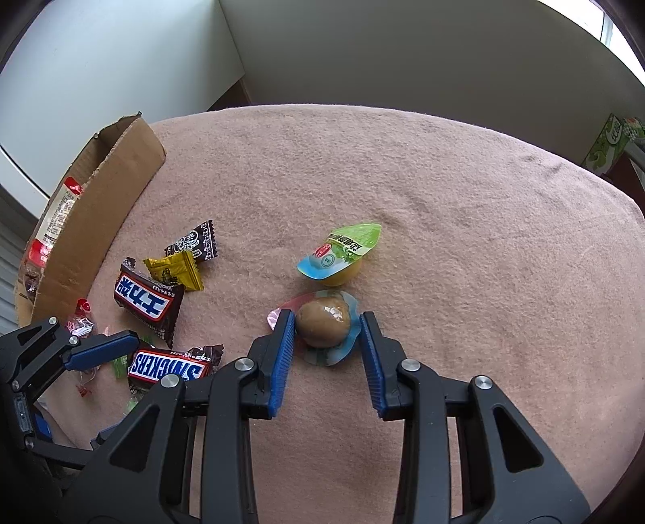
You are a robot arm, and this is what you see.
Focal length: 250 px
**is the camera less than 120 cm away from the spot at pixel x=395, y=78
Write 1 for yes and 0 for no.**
1

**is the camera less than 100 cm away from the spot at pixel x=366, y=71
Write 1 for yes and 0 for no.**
1

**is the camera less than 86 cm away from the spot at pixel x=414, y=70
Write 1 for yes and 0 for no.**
1

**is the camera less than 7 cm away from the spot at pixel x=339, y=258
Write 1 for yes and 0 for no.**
0

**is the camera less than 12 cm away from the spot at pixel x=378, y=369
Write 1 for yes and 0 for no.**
1

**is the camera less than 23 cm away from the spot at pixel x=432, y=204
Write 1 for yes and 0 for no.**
1

